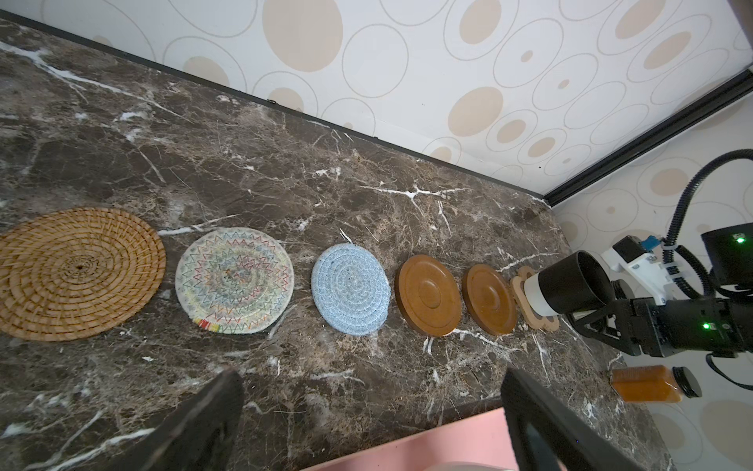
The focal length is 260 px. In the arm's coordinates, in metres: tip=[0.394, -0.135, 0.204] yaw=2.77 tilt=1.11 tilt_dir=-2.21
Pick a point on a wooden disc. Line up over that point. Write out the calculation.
Wooden disc: at (427, 295)
Going straight down, the gripper lands at: (268, 408)
Error right in the image ≈ 0.187 m
Error up in the image ≈ 0.130 m
Image right, in the arm's axes = (cos(yaw), sin(yaw)) = (cos(2.77), sin(2.77)) = (-0.932, 0.363)
Image up, in the arm's axes = (-sin(yaw), cos(yaw)) = (-0.363, -0.932)
Move = error right * image right + error up * image up = 0.187 * (-0.932, 0.363) + 0.130 * (-0.363, -0.932) = (-0.221, -0.053) m
Goal = tip + move = (0.394, -0.135) + (-0.221, -0.053) = (0.173, -0.188) m
Length of the move = sqrt((-0.221)^2 + (-0.053)^2) = 0.227 m
Lined up before the move (within 0.02 m)? 0.227 >= 0.02, so no
